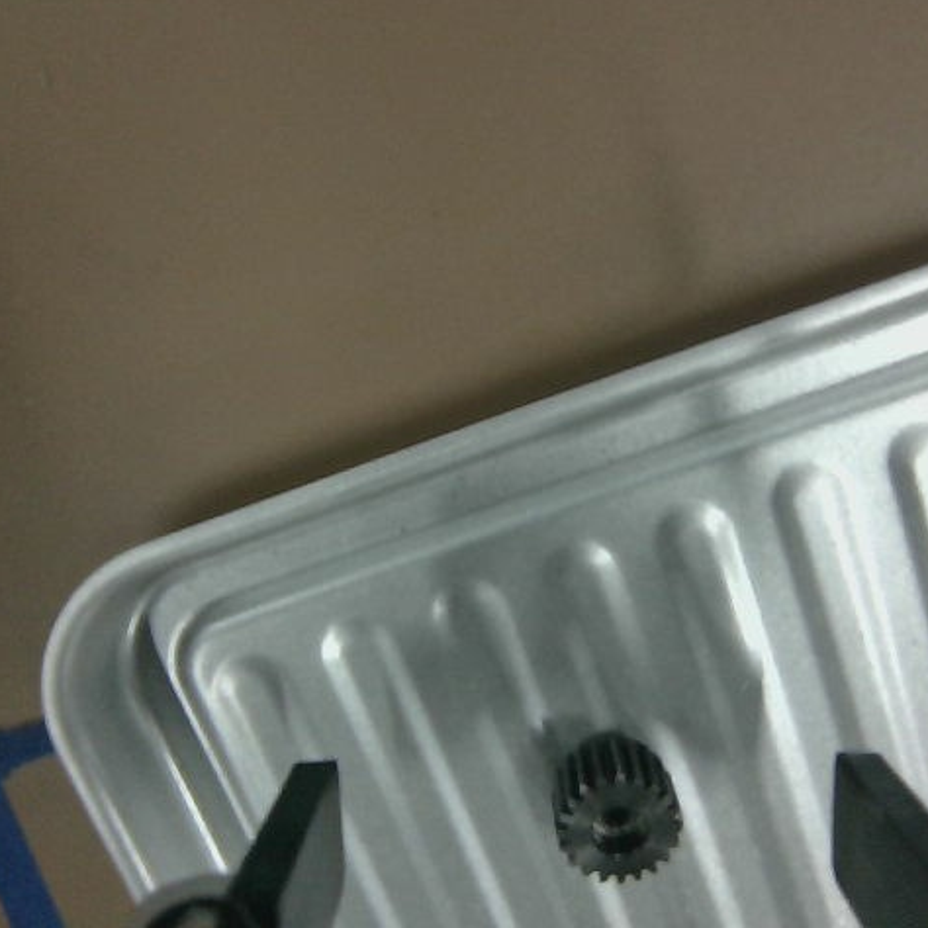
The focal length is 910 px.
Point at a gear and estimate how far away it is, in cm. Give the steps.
Position in the image: (617, 809)
Edges: (599, 734), (630, 875)
Span in pixels = sqrt((630 - 599)**2 + (875 - 734)**2) = 144 px
Actual span ~ 2.3 cm
Distance = focal length * actual span / span in pixels = 910 * 2.3 / 144 = 14.5 cm
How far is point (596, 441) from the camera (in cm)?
14.7
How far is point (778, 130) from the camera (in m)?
0.14
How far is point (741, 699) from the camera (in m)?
0.16
